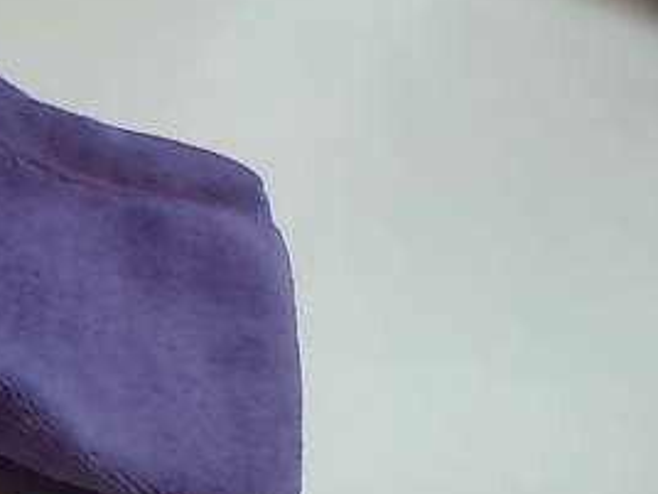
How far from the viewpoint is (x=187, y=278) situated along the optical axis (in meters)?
0.365

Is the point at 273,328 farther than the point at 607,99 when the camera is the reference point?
No

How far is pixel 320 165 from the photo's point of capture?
0.493 metres

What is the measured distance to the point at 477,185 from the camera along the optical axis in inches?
22.27

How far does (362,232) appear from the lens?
0.478 metres

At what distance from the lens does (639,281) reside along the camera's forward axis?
598mm

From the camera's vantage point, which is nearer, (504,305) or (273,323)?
(273,323)

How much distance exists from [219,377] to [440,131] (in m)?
0.273

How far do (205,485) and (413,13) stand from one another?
42.4 centimetres

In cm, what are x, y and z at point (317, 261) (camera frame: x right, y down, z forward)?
(-0.4, 0.6, 44.6)

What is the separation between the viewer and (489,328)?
48.7 centimetres

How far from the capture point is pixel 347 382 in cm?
40.8

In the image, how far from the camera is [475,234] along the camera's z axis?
0.532 meters

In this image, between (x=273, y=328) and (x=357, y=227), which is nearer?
(x=273, y=328)

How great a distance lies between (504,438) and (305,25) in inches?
9.54

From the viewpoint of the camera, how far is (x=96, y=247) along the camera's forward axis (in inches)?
14.03

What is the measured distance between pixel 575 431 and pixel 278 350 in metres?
0.164

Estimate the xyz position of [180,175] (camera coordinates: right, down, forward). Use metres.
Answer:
(-0.052, -0.025, 0.390)

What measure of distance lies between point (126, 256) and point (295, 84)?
0.195 m

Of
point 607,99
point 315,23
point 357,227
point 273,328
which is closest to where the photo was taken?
point 273,328

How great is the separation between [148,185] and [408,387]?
0.414ft

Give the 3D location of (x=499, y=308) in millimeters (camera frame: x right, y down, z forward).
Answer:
(73, 27, 501)

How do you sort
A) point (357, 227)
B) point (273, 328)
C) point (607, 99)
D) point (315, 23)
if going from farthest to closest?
point (607, 99) > point (315, 23) > point (357, 227) > point (273, 328)
